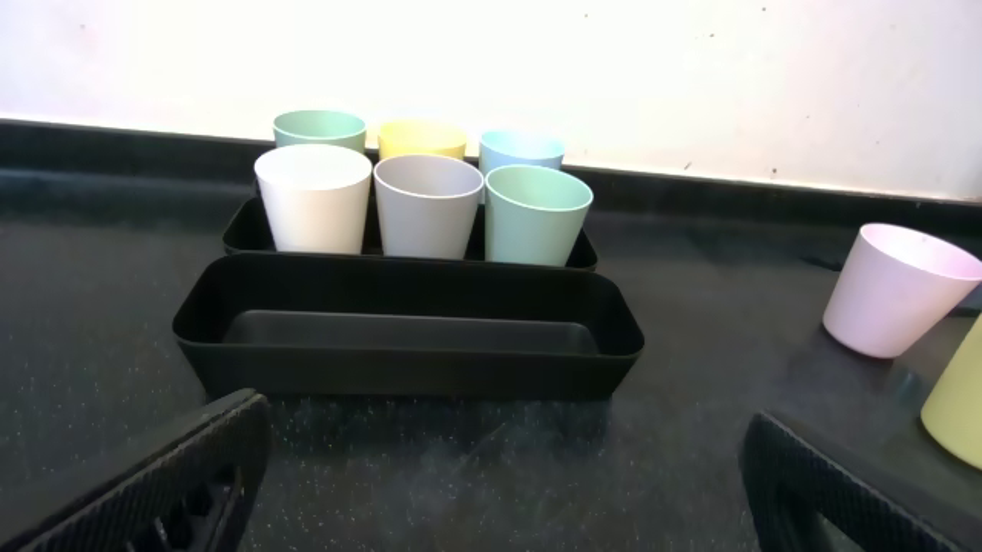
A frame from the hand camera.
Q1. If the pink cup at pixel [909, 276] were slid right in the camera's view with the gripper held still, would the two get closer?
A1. no

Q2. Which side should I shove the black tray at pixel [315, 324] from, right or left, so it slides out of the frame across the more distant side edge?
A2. left

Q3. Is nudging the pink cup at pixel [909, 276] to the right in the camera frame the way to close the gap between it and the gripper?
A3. no

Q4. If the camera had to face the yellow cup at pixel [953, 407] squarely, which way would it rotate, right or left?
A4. right

